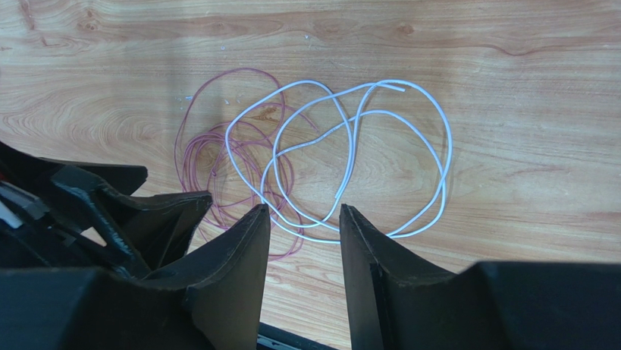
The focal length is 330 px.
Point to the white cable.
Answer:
(353, 145)

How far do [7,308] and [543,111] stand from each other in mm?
222

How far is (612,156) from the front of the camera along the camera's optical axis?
6.86 inches

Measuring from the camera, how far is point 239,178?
0.275m

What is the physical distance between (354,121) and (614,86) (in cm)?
13.6

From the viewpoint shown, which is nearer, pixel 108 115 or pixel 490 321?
pixel 490 321

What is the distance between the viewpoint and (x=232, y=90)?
25.2cm

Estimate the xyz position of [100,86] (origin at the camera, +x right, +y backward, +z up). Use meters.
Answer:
(-0.202, -0.308, 0.085)

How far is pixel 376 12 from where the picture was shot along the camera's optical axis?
196 millimetres

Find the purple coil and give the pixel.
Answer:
[213,156]

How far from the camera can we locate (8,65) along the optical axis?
1.160ft

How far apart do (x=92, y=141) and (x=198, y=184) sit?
141 mm

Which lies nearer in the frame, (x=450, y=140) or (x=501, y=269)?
(x=501, y=269)

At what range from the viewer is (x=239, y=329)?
8.5 centimetres

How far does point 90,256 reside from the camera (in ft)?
0.555

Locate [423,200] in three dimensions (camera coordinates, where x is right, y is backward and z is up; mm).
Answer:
(76, -220, -17)

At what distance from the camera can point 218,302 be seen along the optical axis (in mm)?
66

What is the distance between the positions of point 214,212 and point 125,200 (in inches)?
5.58

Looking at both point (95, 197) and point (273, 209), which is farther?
point (273, 209)
